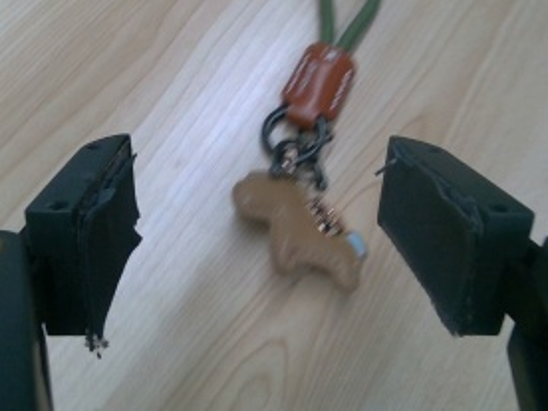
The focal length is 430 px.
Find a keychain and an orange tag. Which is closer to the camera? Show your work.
Keychain: at (312, 241), depth ≈ 16.0 cm
Orange tag: at (318, 86), depth ≈ 18.8 cm
Comparison: 16.0 < 18.8
Closer: keychain
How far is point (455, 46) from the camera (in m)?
0.211
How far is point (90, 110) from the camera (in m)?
0.195
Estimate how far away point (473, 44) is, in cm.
21.2
